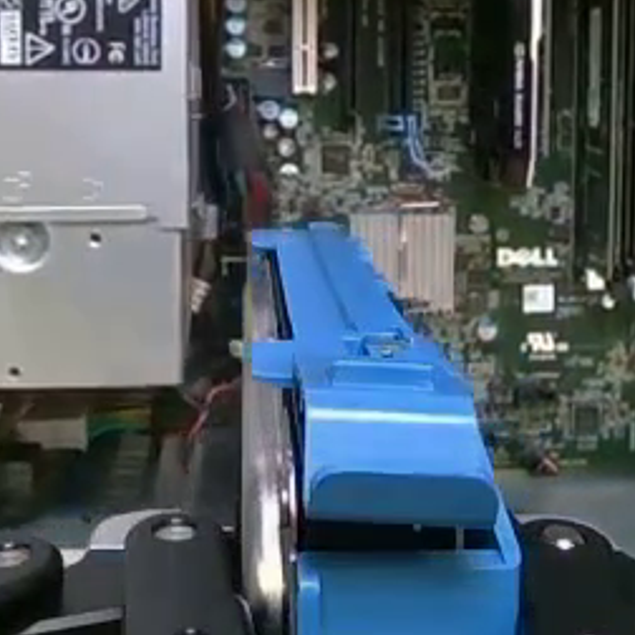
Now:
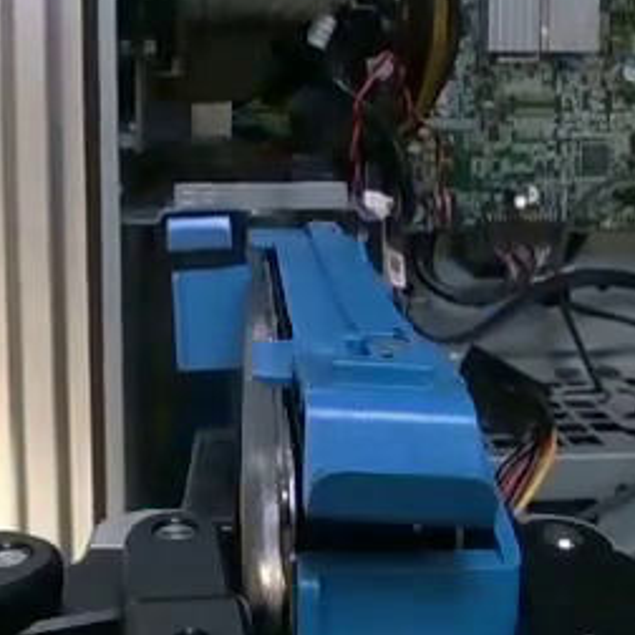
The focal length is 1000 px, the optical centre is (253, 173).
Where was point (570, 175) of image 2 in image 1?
hidden
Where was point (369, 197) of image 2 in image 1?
hidden
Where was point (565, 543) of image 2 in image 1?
on the gripper
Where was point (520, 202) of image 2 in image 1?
hidden
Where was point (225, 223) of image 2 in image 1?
hidden
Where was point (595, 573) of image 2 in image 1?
on the gripper
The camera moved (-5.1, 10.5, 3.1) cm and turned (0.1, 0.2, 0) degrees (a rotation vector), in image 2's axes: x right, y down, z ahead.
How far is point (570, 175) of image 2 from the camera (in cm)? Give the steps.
Same point in image 1: hidden, so can't triangulate
Depth by eye ≈ 39.4 cm
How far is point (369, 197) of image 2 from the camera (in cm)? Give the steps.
Same point in image 1: hidden, so can't triangulate
Depth by eye ≈ 34.5 cm
